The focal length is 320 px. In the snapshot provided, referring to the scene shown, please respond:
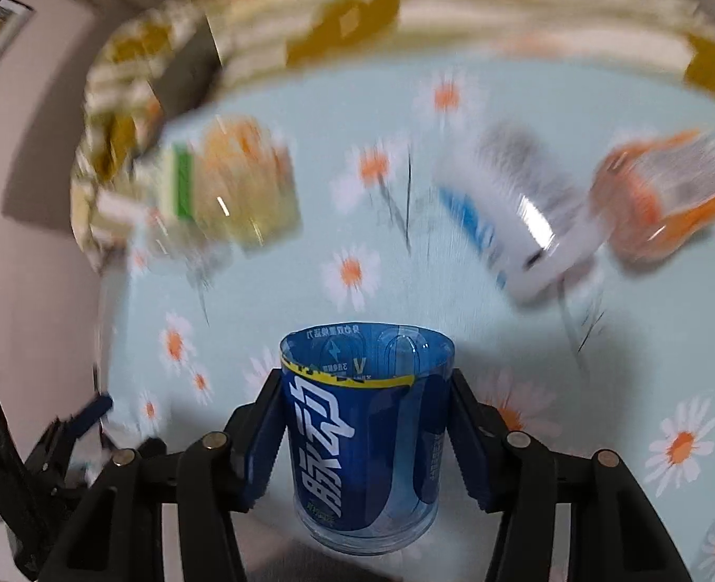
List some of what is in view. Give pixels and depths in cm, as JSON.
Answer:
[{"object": "blue cup", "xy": [365, 442], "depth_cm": 8.5}]

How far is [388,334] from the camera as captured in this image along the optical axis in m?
0.13

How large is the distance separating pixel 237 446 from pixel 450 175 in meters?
0.14

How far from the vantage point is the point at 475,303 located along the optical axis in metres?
0.17

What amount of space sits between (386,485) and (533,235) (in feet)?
0.35

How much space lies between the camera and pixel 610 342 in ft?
0.46

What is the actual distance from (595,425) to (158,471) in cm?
20.4

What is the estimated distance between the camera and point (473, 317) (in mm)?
175

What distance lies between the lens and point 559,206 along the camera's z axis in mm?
109

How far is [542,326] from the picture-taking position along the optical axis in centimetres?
15.8

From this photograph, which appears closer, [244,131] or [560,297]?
[560,297]

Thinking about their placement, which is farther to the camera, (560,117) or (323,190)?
(323,190)

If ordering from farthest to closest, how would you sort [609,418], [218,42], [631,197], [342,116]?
[218,42] > [342,116] > [609,418] > [631,197]

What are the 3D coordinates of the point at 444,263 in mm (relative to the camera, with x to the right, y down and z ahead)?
(51, -16, 185)

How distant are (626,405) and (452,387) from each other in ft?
0.43

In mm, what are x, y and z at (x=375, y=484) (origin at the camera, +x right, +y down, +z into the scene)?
(5, 60, 88)

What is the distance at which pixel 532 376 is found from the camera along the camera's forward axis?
0.515 feet

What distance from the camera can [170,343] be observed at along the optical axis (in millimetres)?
284
